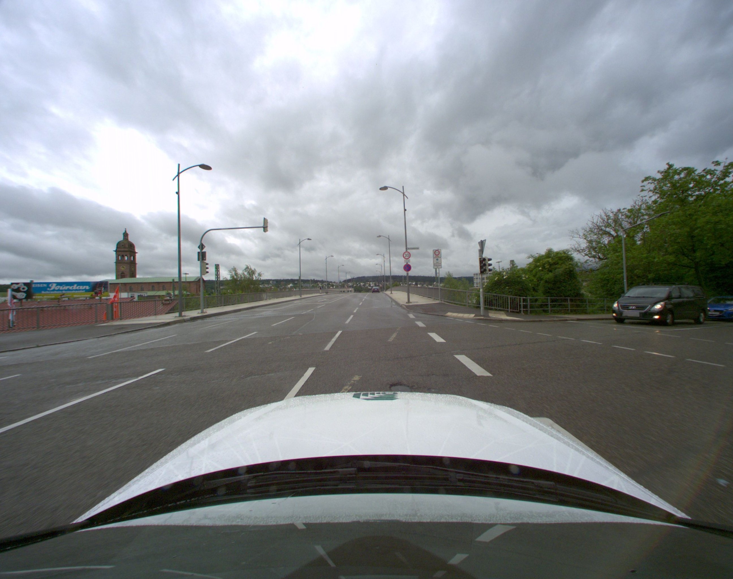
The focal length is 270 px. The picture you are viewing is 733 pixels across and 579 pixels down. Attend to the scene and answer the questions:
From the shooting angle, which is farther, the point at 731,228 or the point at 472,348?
the point at 731,228

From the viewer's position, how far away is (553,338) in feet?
27.1

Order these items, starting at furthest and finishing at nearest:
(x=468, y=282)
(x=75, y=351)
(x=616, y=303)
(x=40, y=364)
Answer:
(x=468, y=282)
(x=616, y=303)
(x=75, y=351)
(x=40, y=364)

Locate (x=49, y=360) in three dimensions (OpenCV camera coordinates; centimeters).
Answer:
(-825, 184, 701)

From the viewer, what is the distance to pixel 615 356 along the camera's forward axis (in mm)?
6120

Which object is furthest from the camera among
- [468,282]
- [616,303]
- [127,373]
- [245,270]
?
[245,270]

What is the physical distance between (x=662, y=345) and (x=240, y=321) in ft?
52.0

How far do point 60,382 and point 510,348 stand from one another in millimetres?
9302

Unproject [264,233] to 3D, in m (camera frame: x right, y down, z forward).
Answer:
(-6.91, -3.48, 17.67)

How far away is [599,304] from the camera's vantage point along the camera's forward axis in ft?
70.5

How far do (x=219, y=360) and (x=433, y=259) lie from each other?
1662cm

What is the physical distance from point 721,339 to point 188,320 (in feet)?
71.9

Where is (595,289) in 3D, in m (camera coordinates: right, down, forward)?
(21.39, 0.19, 26.18)

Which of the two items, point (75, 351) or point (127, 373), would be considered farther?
point (75, 351)

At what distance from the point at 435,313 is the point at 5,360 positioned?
1557 cm

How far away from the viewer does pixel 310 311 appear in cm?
1721

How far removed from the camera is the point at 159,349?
7685mm

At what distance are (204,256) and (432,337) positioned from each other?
1599 cm

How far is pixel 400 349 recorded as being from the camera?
6.85 meters

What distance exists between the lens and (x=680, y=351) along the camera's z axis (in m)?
6.69

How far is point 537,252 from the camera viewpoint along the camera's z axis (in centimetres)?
2037

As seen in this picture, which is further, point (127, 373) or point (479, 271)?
point (479, 271)

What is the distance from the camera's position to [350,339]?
8.16 meters
